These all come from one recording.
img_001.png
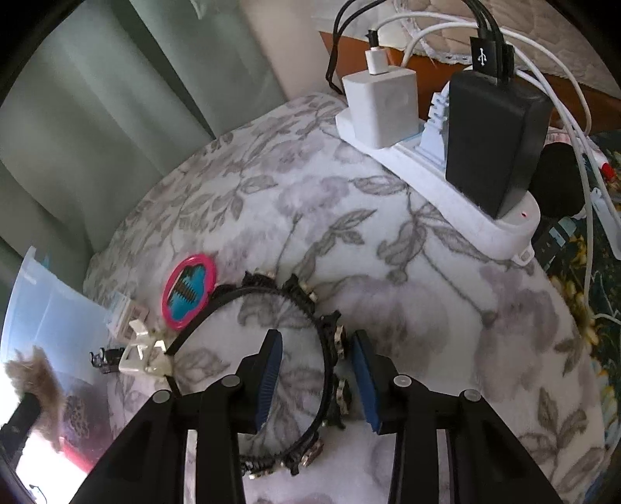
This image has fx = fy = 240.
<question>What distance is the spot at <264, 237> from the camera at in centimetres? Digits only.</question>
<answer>18.3</answer>
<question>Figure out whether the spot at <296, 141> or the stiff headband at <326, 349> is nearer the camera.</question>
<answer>stiff headband at <326, 349></answer>
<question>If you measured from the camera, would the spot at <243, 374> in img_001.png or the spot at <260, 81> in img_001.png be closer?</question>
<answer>spot at <243, 374> in img_001.png</answer>
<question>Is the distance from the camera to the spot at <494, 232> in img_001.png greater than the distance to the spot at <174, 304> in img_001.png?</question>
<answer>No.</answer>
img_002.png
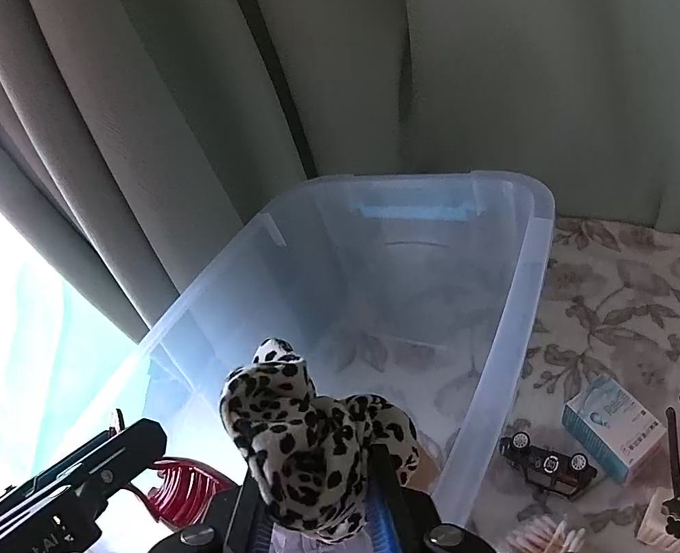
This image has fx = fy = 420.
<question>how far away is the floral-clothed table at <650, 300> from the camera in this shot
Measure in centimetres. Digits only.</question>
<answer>32.5</answer>
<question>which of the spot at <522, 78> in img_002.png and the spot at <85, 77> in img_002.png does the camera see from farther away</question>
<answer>spot at <522, 78> in img_002.png</answer>
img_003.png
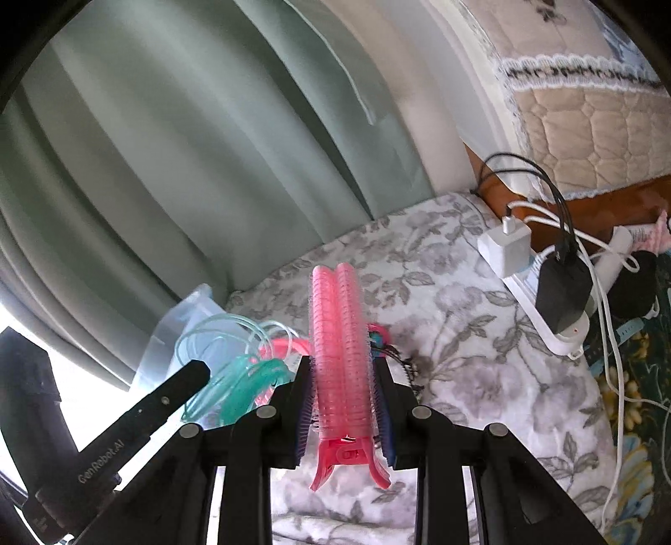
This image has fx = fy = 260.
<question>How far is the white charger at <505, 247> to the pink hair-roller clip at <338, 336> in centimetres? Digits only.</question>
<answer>20.0</answer>
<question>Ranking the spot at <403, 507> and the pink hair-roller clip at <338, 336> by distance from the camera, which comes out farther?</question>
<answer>spot at <403, 507></answer>
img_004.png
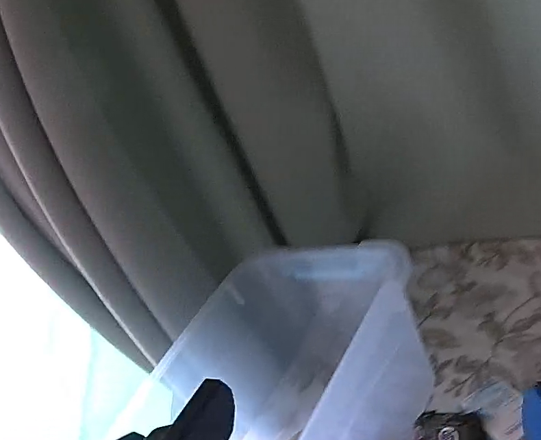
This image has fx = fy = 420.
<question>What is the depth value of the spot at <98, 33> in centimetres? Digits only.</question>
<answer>41.3</answer>
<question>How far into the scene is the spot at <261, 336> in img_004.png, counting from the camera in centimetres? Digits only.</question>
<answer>46.7</answer>
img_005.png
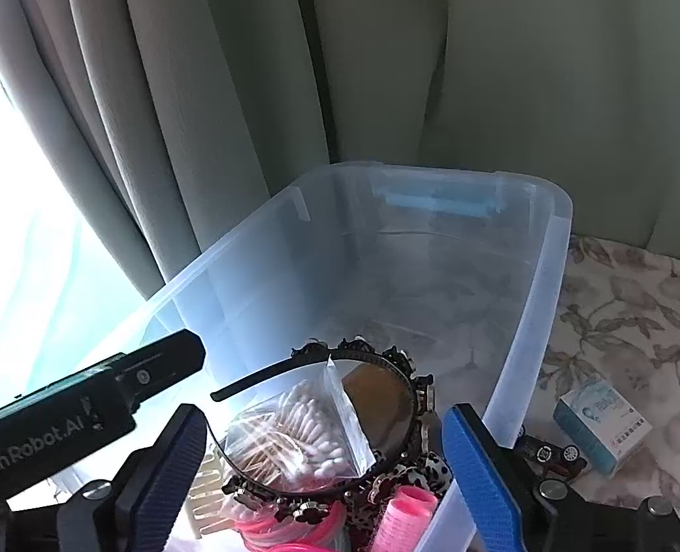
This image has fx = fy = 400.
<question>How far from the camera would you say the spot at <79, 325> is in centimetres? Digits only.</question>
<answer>71.7</answer>
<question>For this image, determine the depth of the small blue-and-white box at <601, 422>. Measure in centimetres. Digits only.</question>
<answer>23.3</answer>
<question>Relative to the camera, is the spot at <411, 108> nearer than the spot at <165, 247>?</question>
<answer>No.</answer>
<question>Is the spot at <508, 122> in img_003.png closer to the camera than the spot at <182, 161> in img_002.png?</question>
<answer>Yes.</answer>
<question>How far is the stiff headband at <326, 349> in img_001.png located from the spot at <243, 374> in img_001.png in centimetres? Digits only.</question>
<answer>4.8</answer>
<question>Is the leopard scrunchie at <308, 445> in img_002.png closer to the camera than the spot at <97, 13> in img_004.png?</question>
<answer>Yes.</answer>
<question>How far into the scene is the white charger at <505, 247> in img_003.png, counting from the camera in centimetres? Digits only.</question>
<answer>20.9</answer>
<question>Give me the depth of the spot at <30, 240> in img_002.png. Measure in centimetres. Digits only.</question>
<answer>29.8</answer>
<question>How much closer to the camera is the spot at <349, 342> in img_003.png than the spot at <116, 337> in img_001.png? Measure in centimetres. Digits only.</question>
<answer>6.5</answer>
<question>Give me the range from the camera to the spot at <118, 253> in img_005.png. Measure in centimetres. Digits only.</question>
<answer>35.4</answer>
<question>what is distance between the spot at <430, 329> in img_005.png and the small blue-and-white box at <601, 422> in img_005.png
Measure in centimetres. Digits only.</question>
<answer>18.8</answer>
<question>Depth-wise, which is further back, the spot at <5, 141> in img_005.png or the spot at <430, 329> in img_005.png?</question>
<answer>spot at <5, 141> in img_005.png</answer>
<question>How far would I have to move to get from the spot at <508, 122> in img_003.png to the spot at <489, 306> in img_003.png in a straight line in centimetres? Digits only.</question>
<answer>20.7</answer>
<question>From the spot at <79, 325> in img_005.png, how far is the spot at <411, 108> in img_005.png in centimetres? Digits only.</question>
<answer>75.5</answer>
